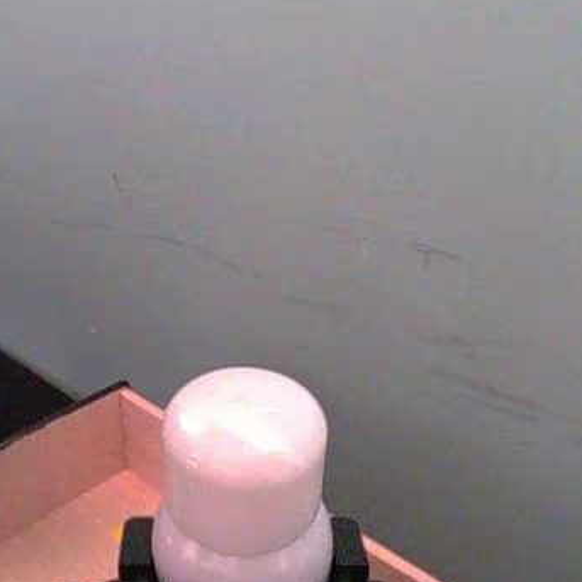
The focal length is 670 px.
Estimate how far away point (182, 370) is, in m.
0.47
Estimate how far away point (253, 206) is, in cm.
36.9
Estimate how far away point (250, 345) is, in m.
0.41
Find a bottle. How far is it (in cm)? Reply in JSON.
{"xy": [241, 523], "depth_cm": 12.7}
